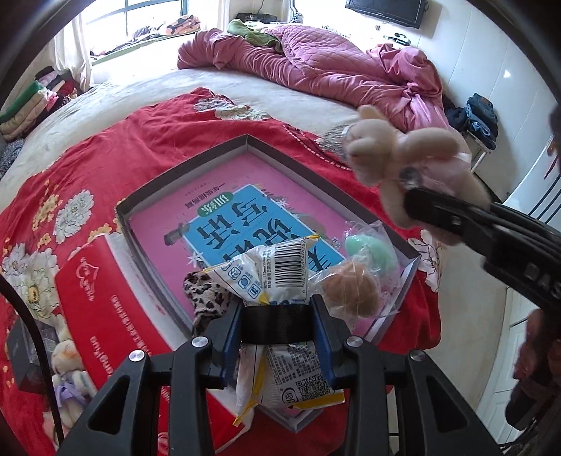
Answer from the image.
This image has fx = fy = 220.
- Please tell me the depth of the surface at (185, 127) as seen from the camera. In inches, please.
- 13.1 in
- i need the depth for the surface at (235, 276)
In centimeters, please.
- 11.0 cm
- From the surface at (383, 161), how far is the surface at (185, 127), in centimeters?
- 36.3 cm
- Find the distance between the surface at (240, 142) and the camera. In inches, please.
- 11.9 in
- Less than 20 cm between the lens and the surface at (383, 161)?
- Yes
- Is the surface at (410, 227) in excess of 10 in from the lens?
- No
